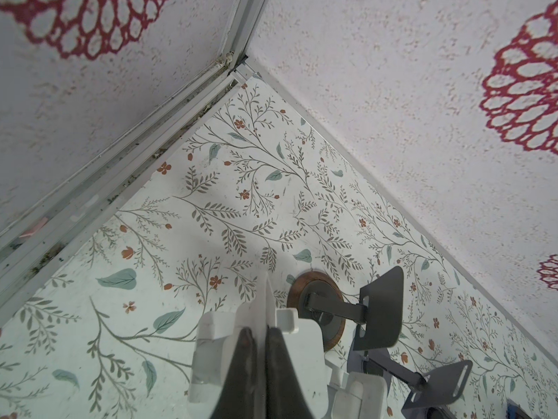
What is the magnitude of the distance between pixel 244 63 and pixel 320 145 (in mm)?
197

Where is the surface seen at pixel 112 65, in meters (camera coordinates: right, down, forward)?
(-0.162, -0.131, 0.214)

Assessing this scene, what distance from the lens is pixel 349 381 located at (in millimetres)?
238

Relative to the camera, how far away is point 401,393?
354 millimetres

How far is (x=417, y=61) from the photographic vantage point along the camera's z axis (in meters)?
0.342

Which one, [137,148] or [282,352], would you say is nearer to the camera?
[282,352]

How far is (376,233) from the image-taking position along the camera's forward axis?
1.408ft

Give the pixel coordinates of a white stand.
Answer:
(304, 348)

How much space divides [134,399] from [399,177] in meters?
0.514

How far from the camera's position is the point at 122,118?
28.2 centimetres

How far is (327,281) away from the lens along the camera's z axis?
13.28 inches

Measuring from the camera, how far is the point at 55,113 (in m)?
0.191

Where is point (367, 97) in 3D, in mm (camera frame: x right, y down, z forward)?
(146, -177, 403)

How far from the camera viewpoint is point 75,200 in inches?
9.76

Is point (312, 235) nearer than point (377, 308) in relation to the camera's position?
No

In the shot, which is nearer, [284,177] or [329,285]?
[329,285]

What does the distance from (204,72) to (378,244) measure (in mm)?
415

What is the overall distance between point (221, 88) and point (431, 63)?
30.7 cm
